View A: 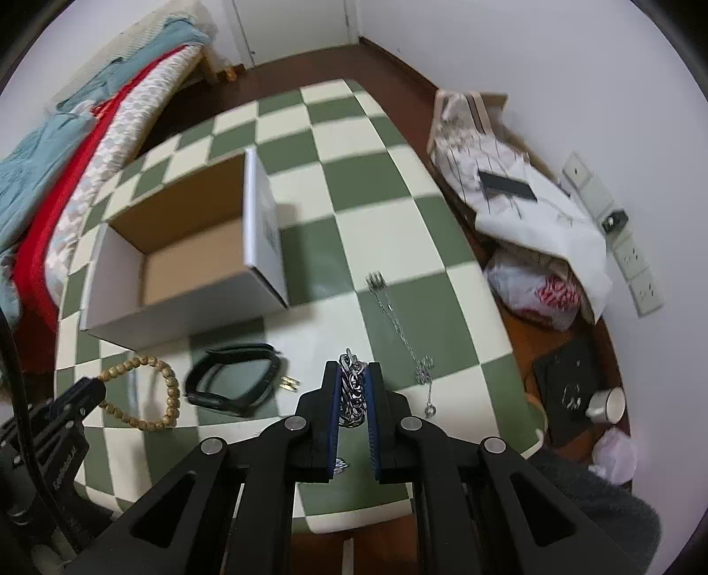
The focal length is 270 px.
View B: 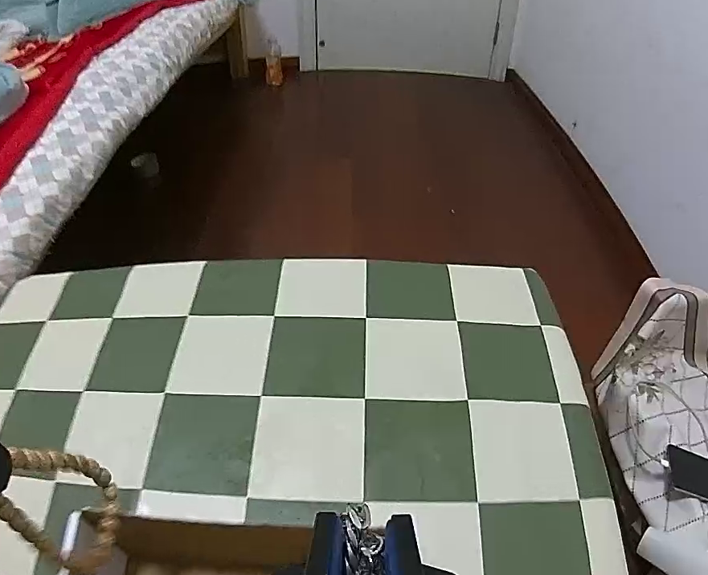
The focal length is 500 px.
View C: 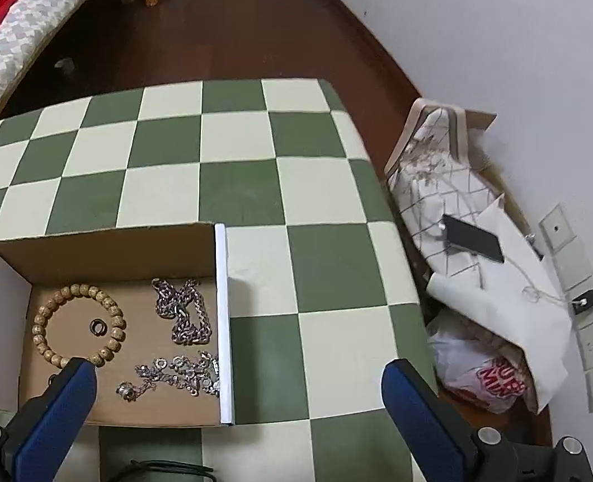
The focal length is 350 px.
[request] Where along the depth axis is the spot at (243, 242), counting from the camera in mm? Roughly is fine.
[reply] 288 mm
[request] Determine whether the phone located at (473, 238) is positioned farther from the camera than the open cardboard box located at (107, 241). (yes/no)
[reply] Yes
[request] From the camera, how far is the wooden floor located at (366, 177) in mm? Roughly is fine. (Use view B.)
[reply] 1457 mm
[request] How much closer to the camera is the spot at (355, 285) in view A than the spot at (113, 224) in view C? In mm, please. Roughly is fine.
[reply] 64 mm
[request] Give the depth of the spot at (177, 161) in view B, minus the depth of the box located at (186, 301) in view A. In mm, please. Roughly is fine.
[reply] 1394 mm
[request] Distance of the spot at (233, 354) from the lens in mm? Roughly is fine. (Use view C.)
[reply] 238 mm
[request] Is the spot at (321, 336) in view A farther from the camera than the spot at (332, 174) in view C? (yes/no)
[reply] No
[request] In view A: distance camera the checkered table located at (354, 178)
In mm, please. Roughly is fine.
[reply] 260 mm
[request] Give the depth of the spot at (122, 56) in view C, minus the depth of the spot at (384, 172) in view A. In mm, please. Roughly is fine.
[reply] 974 mm
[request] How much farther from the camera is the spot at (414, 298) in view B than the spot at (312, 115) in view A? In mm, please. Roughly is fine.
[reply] 117 mm
